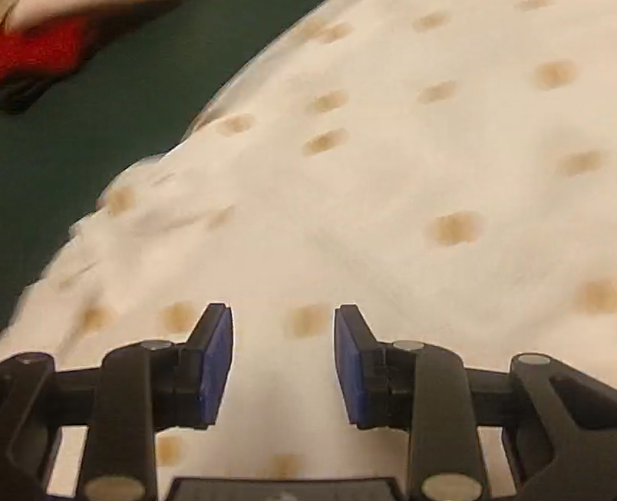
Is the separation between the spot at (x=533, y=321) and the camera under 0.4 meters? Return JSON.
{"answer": true}
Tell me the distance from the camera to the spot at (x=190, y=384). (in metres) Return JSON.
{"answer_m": 0.098}
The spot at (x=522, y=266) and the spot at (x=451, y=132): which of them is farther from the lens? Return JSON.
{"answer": "spot at (x=451, y=132)"}
